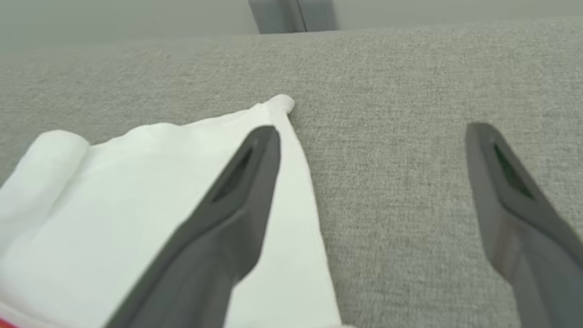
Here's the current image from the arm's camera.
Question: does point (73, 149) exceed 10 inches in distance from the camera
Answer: No.

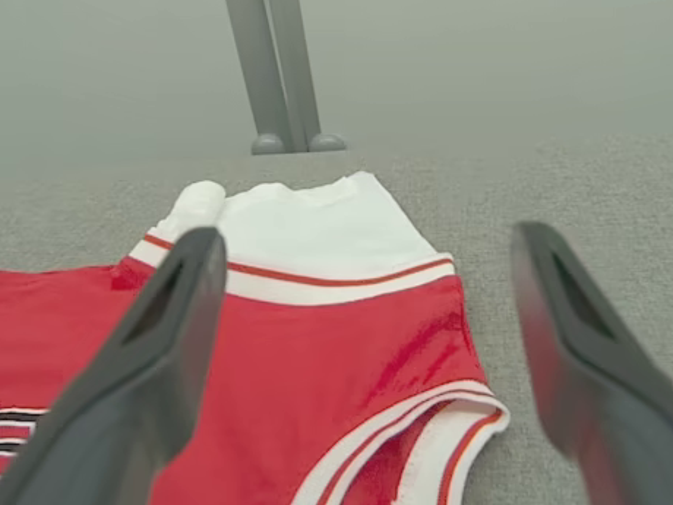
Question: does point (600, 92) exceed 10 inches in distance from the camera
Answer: Yes.

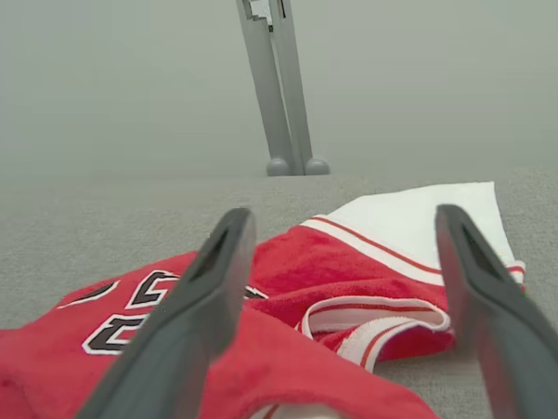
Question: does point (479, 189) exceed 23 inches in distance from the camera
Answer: No.

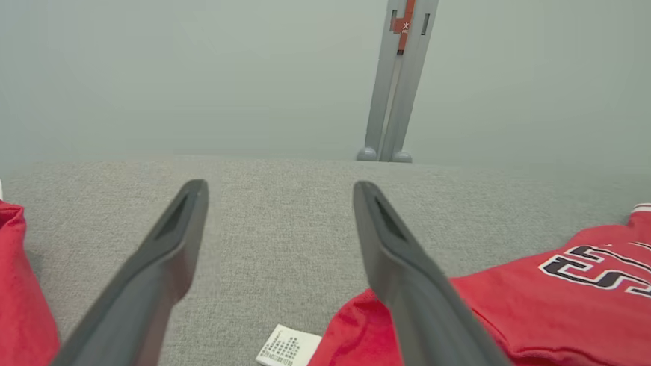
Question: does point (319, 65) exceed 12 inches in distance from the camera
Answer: Yes.

